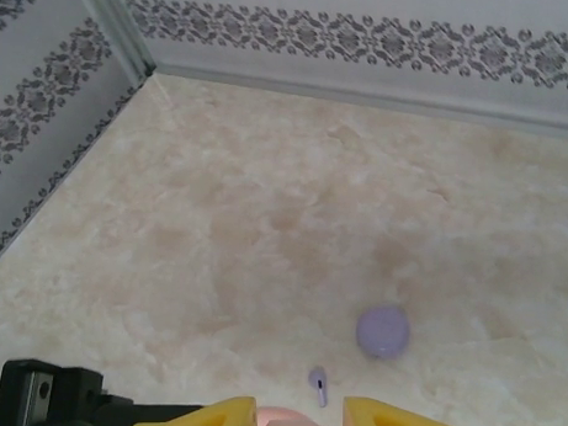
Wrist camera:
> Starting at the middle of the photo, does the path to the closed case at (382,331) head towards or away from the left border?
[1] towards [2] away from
[2] away from
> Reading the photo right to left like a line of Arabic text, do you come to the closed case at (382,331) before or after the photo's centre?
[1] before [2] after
[1] before
